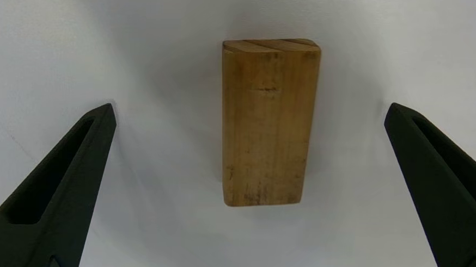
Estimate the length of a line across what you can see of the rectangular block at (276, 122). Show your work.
Real span ≈ 3.4 cm
Edges: (222, 122), (311, 122)
Apparent span = 311 − 222 = 89 px
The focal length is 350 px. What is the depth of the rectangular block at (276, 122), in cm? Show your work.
Depth = focal length × real span / apparent span = 350 × 3.4 / 89 = 13.4 cm
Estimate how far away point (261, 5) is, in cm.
14.2
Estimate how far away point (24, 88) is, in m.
0.148
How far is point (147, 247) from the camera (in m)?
0.192
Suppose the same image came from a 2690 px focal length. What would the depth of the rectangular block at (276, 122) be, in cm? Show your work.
Depth = focal length × real span / apparent span = 2690 × 3.4 / 89 = 102.8 cm
